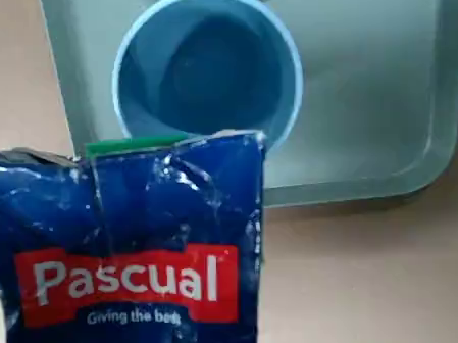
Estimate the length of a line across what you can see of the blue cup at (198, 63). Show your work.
True size ≈ 7.5 cm
Edge pixels: (116, 58), (301, 70)
Apparent size = sqrt((301 - 116)^2 + (70 - 58)^2) = 185 px
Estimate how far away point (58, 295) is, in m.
0.086
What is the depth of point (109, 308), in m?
0.087
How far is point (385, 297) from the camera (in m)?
0.311
